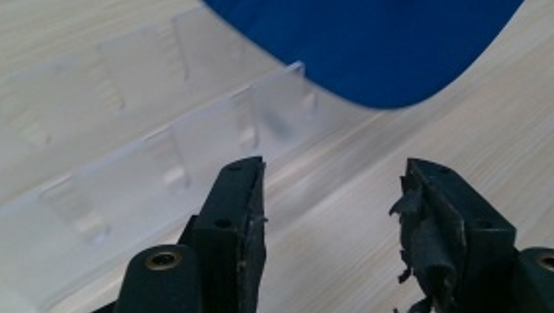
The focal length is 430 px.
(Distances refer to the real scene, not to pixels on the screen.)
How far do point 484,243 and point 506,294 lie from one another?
0.01 metres

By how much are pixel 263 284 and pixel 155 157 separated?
0.08 m

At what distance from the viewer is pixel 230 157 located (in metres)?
0.20

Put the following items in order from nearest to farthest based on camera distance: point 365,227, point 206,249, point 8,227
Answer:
point 206,249, point 8,227, point 365,227

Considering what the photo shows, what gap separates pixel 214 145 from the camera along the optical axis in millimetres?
187

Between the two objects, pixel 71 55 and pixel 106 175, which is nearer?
pixel 106 175

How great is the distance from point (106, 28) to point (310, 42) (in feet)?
0.66

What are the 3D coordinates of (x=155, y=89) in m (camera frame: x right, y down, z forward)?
(-0.065, -0.036, 0.231)

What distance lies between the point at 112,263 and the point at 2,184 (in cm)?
6.9

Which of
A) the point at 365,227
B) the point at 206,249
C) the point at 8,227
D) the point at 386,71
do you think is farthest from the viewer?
the point at 365,227

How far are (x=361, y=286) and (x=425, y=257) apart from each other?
120mm

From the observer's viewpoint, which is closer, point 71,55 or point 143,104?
point 71,55

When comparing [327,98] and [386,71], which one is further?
[327,98]

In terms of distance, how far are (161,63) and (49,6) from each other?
18.2 cm

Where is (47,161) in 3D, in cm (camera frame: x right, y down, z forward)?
(-11.5, 0.3, 21.8)

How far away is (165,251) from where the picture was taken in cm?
7.5

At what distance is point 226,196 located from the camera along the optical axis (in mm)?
88

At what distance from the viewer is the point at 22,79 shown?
0.600ft

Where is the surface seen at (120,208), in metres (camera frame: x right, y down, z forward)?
(-0.063, 0.021, 0.174)

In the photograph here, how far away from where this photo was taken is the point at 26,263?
0.16m

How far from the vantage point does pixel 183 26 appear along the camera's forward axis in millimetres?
216

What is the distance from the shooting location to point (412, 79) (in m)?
0.18

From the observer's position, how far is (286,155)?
0.24 meters
